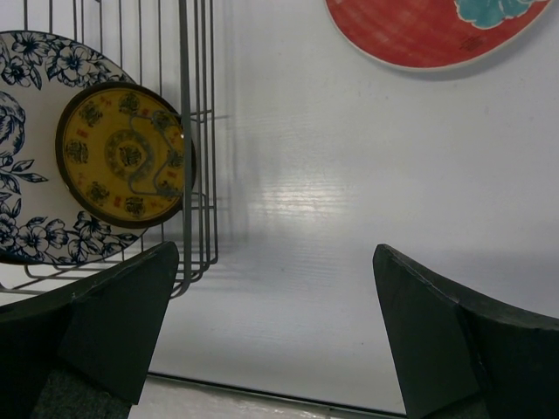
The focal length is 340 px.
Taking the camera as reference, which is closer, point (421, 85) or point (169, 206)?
point (421, 85)

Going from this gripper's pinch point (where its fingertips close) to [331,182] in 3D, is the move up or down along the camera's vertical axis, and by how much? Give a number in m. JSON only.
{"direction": "up", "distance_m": 0.045}

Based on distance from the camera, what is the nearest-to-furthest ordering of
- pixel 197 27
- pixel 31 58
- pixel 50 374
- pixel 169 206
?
pixel 50 374 < pixel 31 58 < pixel 169 206 < pixel 197 27

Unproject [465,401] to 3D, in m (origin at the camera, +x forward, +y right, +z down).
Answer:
(0.074, 0.039, 0.042)

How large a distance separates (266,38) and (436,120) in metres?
0.21

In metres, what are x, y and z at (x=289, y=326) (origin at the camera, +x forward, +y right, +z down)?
(0.372, 0.002, 0.130)

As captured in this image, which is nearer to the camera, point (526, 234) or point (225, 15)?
point (526, 234)

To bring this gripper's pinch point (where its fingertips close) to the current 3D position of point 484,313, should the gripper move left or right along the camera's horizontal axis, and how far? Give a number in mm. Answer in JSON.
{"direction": "right", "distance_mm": 48}

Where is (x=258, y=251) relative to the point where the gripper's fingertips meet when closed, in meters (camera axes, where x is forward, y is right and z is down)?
(0.236, -0.026, 0.031)

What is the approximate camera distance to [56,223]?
1.039 feet

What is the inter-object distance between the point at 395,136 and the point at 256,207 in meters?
0.17

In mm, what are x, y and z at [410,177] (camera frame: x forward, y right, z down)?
(338, 121, -29)

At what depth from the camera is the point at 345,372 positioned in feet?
1.16

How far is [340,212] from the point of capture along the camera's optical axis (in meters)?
0.36

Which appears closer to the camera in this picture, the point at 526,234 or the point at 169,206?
the point at 526,234

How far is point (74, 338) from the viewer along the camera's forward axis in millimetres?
79

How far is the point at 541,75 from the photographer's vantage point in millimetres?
306

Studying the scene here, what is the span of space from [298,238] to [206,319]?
0.15m

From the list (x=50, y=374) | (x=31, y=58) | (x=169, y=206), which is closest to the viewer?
(x=50, y=374)

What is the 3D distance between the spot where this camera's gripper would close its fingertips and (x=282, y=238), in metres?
0.23

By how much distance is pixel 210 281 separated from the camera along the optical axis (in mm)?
404

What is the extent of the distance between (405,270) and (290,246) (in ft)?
0.88

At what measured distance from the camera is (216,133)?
40.6 cm

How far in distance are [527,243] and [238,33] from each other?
1.227 ft

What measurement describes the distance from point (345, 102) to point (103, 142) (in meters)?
0.25

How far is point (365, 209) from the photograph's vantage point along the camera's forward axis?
351 millimetres

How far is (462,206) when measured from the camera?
0.32 metres
